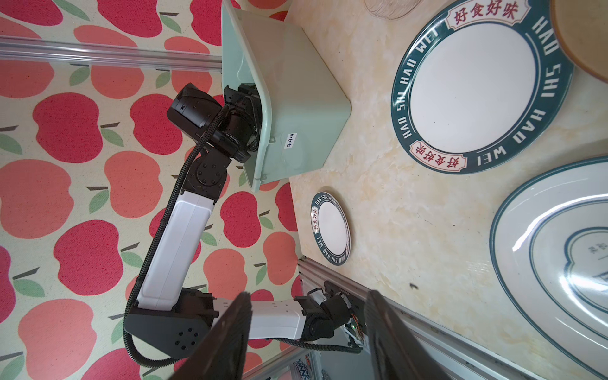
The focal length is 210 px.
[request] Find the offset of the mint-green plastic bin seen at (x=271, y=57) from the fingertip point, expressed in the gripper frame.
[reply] 64 millimetres to the left, then 103 millimetres up, then 400 millimetres forward
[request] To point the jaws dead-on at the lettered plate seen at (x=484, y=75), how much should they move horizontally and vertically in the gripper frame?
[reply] 197 millimetres to the right, then 80 millimetres up
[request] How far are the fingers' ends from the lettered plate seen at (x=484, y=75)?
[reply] 286 millimetres
